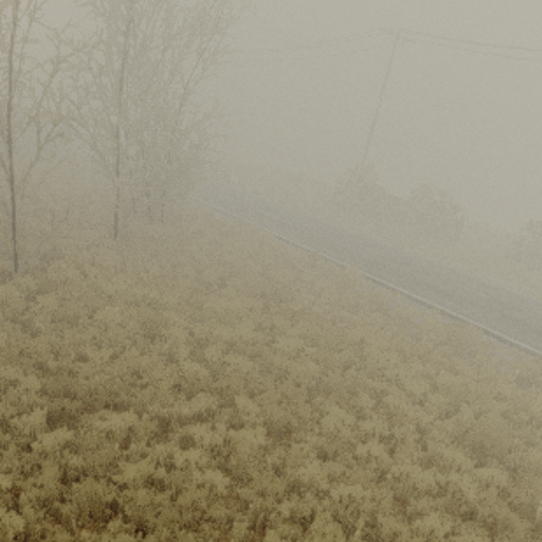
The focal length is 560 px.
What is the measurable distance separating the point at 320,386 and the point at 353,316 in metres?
4.65

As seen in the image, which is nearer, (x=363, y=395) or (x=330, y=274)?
(x=363, y=395)

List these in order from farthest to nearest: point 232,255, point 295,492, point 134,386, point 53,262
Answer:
point 232,255, point 53,262, point 134,386, point 295,492

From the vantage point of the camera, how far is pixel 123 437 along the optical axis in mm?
8266

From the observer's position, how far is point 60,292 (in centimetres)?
1350

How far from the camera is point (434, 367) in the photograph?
13924 mm

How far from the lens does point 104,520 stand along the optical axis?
21.8ft

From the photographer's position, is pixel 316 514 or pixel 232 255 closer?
pixel 316 514

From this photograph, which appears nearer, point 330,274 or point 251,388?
point 251,388

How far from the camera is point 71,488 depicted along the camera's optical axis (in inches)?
281

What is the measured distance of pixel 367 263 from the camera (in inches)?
982

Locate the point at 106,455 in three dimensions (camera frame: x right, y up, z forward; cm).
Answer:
(-224, -250, 722)

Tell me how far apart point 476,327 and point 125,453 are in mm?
13919

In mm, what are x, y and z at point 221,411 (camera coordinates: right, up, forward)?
(-855, -2459, 9451)

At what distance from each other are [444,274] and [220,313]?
1449 cm

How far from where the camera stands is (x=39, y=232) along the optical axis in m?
19.4

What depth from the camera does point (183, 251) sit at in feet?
65.0

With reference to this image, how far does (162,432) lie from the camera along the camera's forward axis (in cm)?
896

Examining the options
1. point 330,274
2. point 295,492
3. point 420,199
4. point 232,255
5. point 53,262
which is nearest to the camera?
point 295,492

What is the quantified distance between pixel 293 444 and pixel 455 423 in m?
3.87

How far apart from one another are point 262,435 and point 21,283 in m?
8.20
